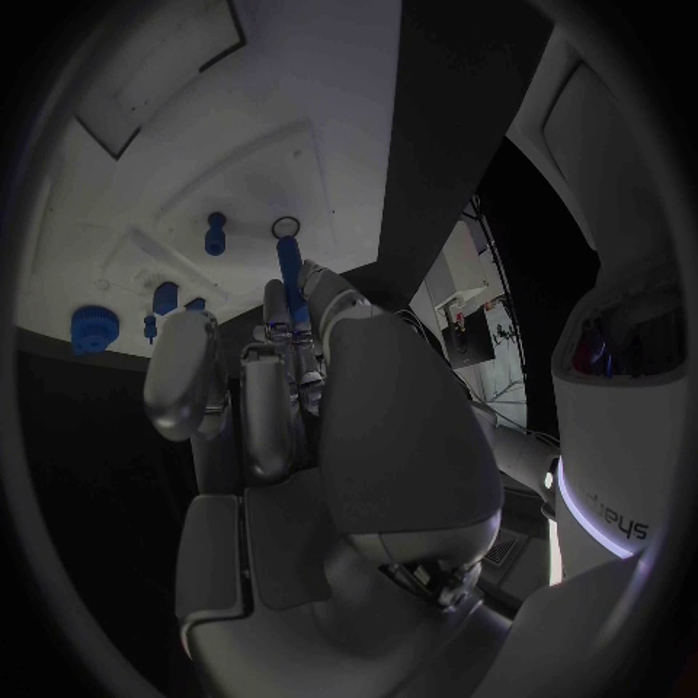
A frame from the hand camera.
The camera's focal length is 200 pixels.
- the small blue peg seen at (215, 230) to the long blue peg seen at (290, 275) dist: 61 mm.
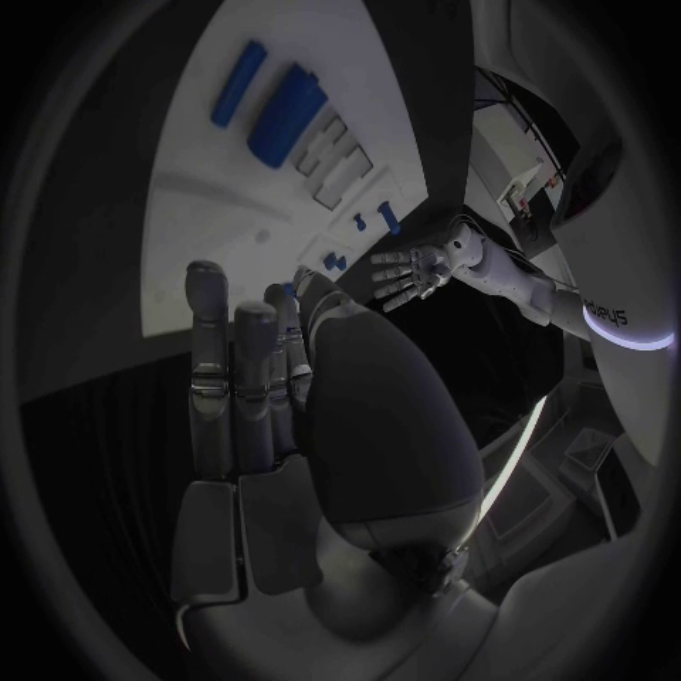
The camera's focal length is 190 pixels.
- point (248, 166) to point (233, 144) dist: 25 mm.
